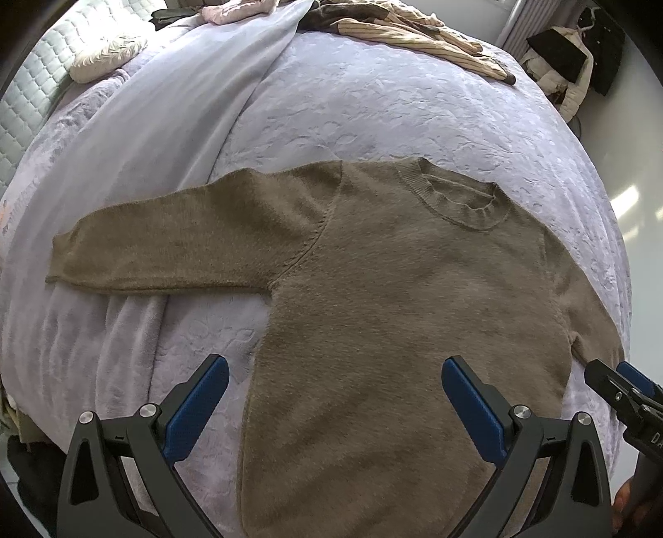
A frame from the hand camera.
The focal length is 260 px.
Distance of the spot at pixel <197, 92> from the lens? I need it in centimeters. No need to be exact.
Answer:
approximately 30 cm
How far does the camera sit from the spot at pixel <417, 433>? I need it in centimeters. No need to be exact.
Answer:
approximately 20 cm
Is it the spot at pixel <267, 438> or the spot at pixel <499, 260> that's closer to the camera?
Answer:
the spot at pixel <267, 438>
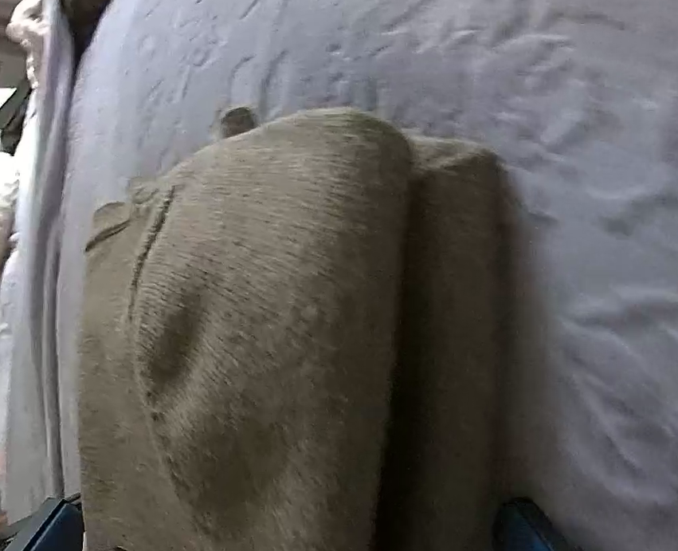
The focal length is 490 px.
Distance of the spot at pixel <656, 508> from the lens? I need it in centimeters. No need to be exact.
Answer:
approximately 6 cm
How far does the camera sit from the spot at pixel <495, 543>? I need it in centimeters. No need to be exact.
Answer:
approximately 9 cm
